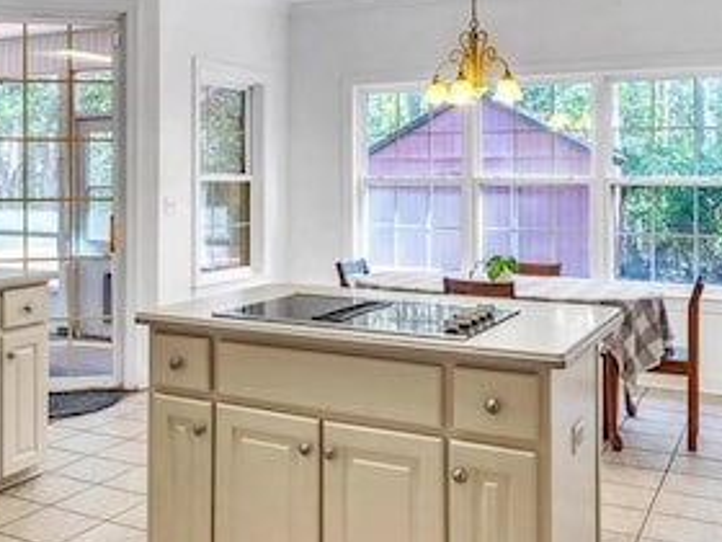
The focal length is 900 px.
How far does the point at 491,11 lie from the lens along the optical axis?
6.07 meters

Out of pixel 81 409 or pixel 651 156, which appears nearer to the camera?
pixel 81 409

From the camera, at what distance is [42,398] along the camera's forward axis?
380 cm

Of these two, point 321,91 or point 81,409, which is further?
point 321,91

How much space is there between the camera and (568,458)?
2303 millimetres

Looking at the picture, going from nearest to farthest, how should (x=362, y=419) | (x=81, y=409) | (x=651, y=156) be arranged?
(x=362, y=419)
(x=81, y=409)
(x=651, y=156)

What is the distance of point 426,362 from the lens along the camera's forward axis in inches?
88.3

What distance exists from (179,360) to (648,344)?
262 cm

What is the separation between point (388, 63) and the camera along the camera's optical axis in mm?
6429

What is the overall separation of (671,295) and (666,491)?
1862 mm

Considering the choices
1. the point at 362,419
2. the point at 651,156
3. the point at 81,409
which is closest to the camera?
the point at 362,419

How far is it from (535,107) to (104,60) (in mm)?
2853

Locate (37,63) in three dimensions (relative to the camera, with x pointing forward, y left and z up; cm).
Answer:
(501, 190, 122)

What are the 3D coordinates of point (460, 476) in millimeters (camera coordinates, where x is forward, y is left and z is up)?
(2235, -223, -474)

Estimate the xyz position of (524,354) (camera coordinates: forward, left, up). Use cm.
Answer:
(212, -36, -18)

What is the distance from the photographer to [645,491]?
4.02m

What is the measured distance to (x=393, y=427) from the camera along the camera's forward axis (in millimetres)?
2297

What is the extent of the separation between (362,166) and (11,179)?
2644mm

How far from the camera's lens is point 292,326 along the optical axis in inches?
94.3

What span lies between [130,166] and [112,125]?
0.28m

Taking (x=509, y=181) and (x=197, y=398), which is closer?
(x=197, y=398)

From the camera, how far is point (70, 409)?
4.93 meters

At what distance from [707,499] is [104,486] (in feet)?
8.09
